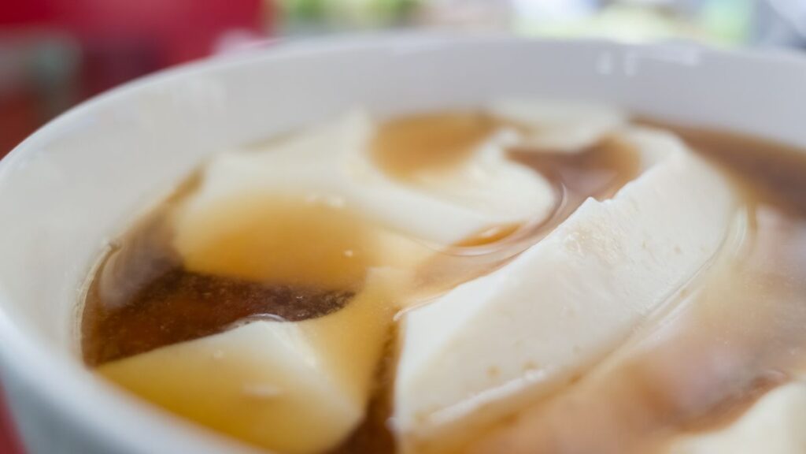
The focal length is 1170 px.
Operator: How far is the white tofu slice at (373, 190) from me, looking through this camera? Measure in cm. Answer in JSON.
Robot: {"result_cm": 15.7}
